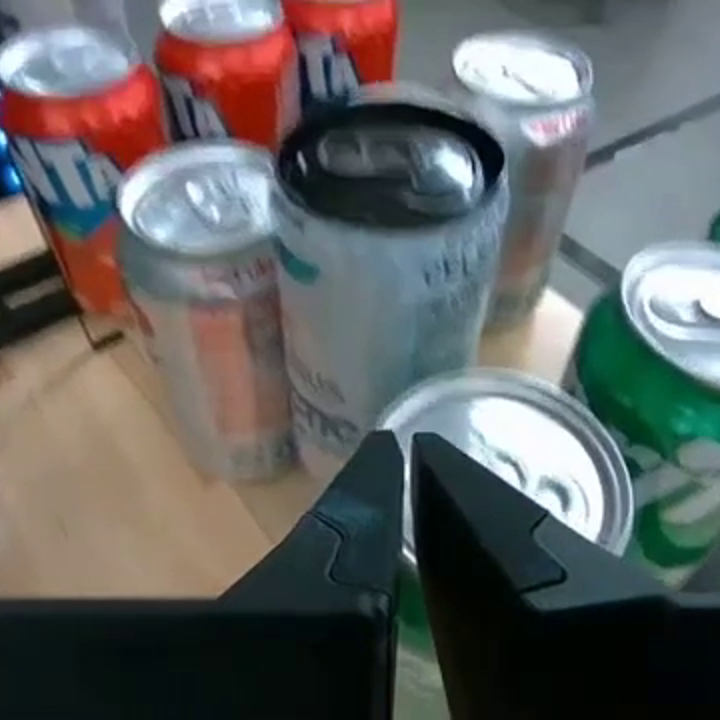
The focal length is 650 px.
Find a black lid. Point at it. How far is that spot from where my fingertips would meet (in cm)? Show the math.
Where the fingertips would meet: pixel (417, 463), depth ~ 10.9 cm
Black lid: pixel (385, 163), depth ~ 14.8 cm
Ahead = object depth - fingertip depth = 14.8 - 10.9 = 3.9 cm
Right of the fingertips ~ -0.4 cm
Down from the fingertips ~ -6.2 cm
Distance = sqrt(ahead**2 + right**2 + down**2) = sqrt(3.9**2 + (-0.4)**2 + (-6.2)**2) = 7.3 cm
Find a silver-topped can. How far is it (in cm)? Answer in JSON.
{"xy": [193, 251], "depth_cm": 18.2}
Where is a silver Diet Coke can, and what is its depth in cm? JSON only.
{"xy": [523, 73], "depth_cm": 24.7}
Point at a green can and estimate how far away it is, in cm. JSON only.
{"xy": [709, 369], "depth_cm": 15.3}
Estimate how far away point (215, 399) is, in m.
0.22
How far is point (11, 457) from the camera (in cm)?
44.2
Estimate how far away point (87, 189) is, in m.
0.26
